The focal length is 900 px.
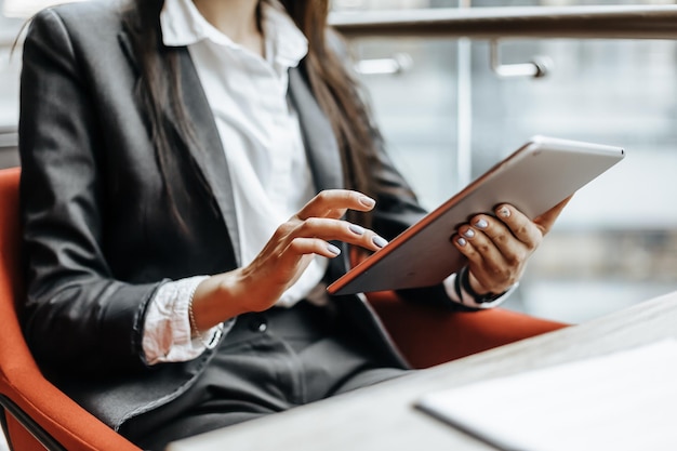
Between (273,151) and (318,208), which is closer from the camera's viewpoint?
(318,208)

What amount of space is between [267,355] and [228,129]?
0.34m

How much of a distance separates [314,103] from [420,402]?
90cm

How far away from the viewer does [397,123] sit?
2637mm

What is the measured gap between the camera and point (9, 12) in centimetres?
365

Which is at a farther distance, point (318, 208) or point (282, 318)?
point (282, 318)

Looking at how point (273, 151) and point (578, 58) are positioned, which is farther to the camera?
point (578, 58)

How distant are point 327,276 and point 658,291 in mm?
973

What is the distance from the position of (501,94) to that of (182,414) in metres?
1.33

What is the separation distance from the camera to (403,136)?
263cm

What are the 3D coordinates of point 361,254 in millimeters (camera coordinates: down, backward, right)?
(49, -1522, 39)

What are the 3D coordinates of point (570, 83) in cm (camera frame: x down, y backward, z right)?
(-34, -214, 55)

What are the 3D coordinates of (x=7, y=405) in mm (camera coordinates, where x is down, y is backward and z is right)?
(229, -1156, -424)

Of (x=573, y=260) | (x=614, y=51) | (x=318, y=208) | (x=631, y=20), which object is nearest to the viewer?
(x=318, y=208)

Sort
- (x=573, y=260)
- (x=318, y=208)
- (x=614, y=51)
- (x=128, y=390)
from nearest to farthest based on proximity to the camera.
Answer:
(x=318, y=208) < (x=128, y=390) < (x=614, y=51) < (x=573, y=260)

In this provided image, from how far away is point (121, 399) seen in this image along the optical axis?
114 cm

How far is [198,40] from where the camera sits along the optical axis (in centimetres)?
133

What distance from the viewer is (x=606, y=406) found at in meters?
0.66

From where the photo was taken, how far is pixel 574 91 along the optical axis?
216 cm

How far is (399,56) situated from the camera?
2.43 meters

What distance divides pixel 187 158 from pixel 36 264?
248mm

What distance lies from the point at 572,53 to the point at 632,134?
235 millimetres

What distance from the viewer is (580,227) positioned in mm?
2285
